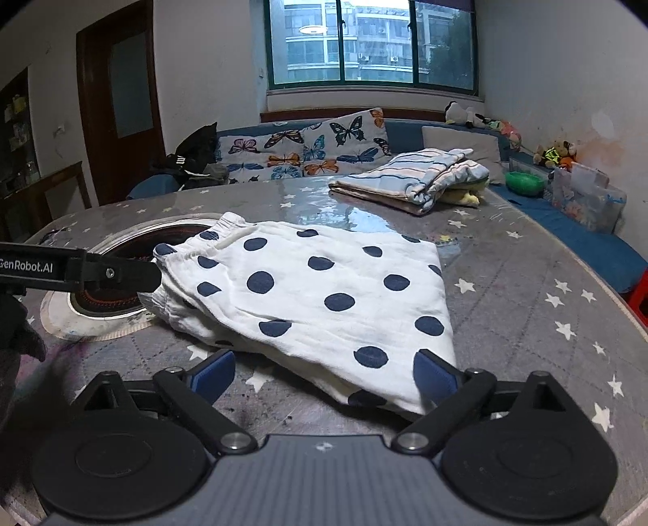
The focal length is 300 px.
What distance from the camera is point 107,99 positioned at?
1.853 m

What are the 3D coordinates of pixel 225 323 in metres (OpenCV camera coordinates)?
(-0.063, 0.028, 0.187)

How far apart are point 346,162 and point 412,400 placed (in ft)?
6.074

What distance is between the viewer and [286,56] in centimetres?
220.4

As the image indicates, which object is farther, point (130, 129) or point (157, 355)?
point (130, 129)

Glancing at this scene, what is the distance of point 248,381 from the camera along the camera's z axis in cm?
19.1

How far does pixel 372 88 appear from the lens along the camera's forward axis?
2240mm

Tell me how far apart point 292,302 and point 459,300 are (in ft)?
0.491

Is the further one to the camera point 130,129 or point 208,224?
point 130,129

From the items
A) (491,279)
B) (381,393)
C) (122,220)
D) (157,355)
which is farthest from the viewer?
(122,220)

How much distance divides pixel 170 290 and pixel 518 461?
241 mm

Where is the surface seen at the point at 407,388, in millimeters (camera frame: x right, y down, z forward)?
(43, 56, 143)

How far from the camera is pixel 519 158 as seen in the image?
168.2cm

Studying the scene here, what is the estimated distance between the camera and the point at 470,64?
84.53 inches

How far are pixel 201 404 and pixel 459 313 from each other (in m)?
0.222

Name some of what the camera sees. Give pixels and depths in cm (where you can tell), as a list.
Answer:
- green-framed window (373, 45)
- folded striped cloth (409, 178): 42.7 cm

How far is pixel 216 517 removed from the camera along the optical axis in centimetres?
3.6

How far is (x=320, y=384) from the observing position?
0.167 meters
